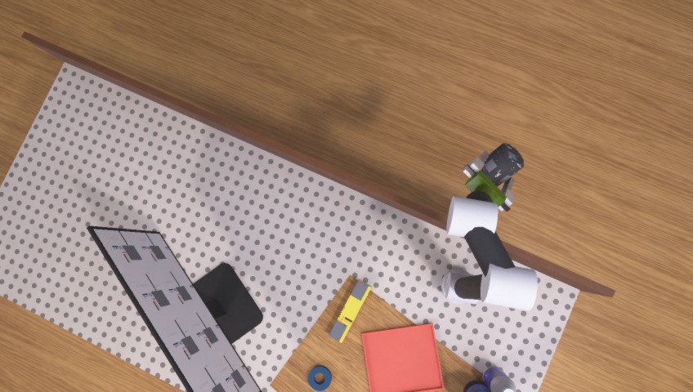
The photo places the monitor located at <185, 309> at a depth of 1.21 m.
The depth of the jar located at <502, 163> is 1.10 m.
When the tray located at <403, 359> and pixel <209, 70> are compared by distance to the camera, the closer is the tray located at <403, 359>.
The direct distance between the jar located at <502, 163> and the box located at <350, 311> works out to 0.62 m.
Weighing pixel <306, 152> against pixel <200, 180> for camera distance, the nearer is pixel <200, 180>.
As for pixel <427, 358> and pixel <485, 228>, the farther away is pixel <427, 358>.
As for pixel <473, 105> and pixel <413, 358>, the farther away is pixel <473, 105>.
The 3D distance between the monitor located at <185, 309> and pixel <306, 152> comes to 1.37 m.
